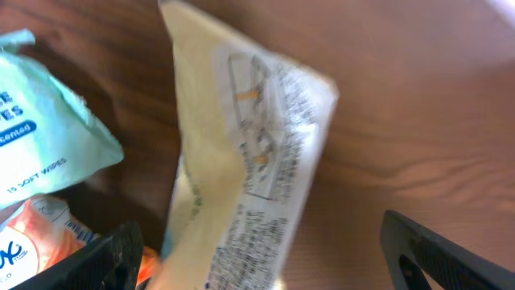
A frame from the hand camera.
Distance from the jaw tips to the packet at (58, 143) along the approach axis?
Options: 2.6 centimetres | 4.6 centimetres
2.6 centimetres
Which way should the end effector shift to line up with the packet at (58, 143), left or right?
Options: right | left
left
